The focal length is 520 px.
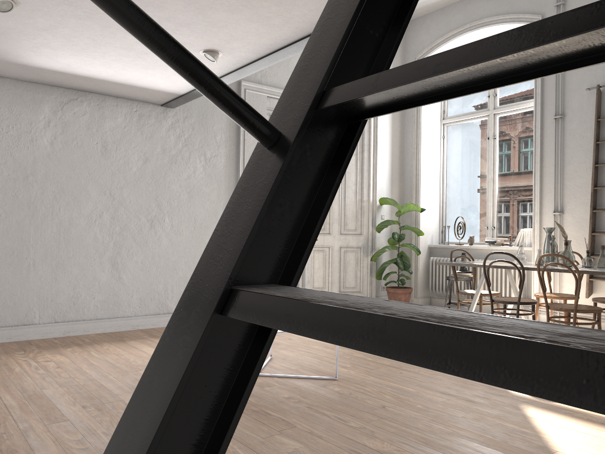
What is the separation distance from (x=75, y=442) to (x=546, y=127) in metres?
6.10

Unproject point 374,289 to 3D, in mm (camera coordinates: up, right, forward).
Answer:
(-863, 1080, 7820)

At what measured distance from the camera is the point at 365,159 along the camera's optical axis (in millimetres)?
7812

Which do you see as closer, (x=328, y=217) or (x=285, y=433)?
(x=285, y=433)

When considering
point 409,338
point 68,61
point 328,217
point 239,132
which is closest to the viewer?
point 409,338

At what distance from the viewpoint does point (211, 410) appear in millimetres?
524

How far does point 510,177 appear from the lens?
7.35 meters

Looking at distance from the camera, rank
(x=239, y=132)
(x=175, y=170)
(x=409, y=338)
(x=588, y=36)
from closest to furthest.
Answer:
(x=409, y=338) → (x=588, y=36) → (x=175, y=170) → (x=239, y=132)

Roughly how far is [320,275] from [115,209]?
320 cm

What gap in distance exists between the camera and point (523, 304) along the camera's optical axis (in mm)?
4895

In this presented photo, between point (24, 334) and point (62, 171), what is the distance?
1.62 metres

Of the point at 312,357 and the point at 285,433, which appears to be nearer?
the point at 285,433

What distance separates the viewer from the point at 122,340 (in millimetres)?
5054

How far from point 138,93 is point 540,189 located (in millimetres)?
4817

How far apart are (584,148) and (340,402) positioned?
4608mm

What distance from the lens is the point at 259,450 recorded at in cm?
250

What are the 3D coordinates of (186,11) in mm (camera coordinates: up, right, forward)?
(1415, -743, 3372)

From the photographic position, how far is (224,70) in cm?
455

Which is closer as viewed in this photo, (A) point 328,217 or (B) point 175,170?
(B) point 175,170

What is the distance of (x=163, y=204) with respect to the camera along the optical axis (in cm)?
584

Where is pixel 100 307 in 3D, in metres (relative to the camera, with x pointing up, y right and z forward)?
(-0.78, -2.09, 5.42)

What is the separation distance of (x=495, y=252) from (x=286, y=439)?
307 centimetres

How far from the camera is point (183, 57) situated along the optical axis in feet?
1.68
